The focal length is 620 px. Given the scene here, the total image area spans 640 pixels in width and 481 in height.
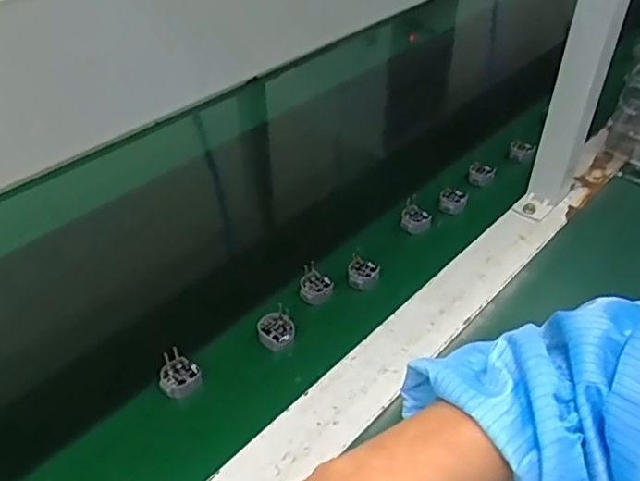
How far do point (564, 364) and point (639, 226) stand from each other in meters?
0.314

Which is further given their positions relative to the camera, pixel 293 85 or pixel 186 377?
pixel 293 85

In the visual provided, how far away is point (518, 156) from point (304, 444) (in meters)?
0.407

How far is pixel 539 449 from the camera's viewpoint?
0.304m

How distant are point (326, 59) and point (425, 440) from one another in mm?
944

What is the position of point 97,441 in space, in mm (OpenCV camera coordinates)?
(-150, 136, 417)

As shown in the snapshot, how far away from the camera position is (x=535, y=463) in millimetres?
304

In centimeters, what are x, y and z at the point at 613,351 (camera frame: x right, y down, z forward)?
(16.4, 6.2, 34.4)

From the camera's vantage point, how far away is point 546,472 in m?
0.297

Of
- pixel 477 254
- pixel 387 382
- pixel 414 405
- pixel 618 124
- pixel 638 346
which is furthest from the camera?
pixel 618 124

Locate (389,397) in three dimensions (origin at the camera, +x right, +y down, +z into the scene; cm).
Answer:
(4.9, 11.0, 43.2)

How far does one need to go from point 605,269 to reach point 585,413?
0.291 meters

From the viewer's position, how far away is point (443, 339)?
0.476 meters

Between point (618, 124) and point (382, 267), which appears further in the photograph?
point (618, 124)

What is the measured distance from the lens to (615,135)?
2.032 feet

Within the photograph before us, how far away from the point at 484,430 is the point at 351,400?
137mm

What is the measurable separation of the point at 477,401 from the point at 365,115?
3.152 ft

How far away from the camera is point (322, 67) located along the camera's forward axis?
45.70 inches

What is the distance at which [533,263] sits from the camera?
0.531m

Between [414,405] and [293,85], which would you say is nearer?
[414,405]

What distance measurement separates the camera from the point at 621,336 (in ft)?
1.132

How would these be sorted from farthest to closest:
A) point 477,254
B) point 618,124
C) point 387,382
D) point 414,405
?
point 618,124, point 477,254, point 387,382, point 414,405

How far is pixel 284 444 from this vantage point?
0.403 meters
